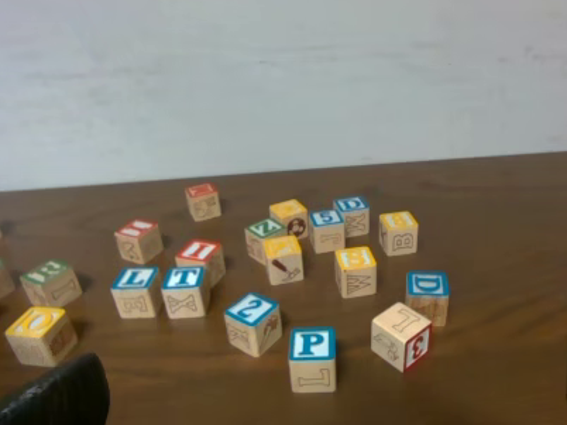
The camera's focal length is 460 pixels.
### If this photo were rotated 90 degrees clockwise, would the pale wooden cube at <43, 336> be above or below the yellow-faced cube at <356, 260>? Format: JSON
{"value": "above"}

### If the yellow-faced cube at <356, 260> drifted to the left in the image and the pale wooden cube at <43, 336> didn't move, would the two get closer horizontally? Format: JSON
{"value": "yes"}

